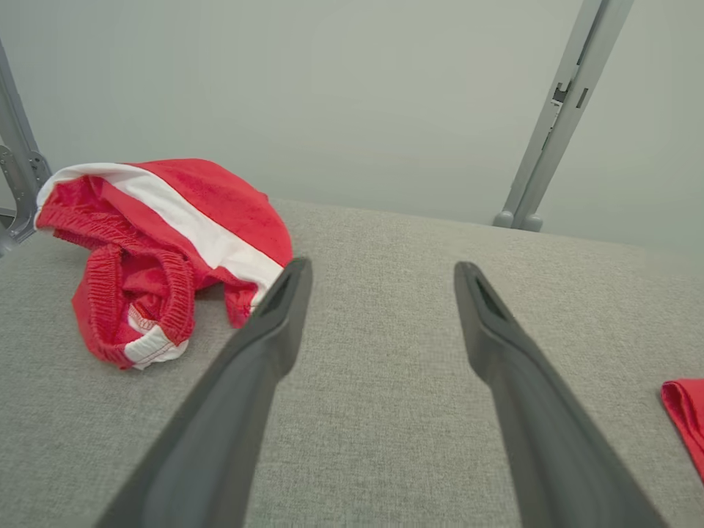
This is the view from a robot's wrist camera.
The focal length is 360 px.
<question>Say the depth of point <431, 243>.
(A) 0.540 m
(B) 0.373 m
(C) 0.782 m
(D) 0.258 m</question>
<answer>B</answer>
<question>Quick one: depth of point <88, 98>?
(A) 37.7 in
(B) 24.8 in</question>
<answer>B</answer>
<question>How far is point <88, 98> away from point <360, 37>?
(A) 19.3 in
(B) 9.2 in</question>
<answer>A</answer>
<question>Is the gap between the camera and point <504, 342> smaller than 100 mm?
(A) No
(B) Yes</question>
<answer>B</answer>
